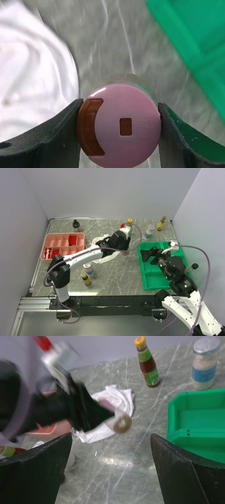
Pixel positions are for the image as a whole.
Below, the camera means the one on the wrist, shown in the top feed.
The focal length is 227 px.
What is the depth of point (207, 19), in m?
0.357
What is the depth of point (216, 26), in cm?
35.8
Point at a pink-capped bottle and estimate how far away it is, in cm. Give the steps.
Location: (119, 125)
Endpoints: (93, 92), (147, 158)
Apparent size = √((147 − 93)² + (158 − 92)²) = 85 px
True size ≈ 4.8 cm
Distance = focal length × true size / apparent size = 227 × 4.8 / 85 = 12.8 cm
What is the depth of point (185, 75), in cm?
34.4
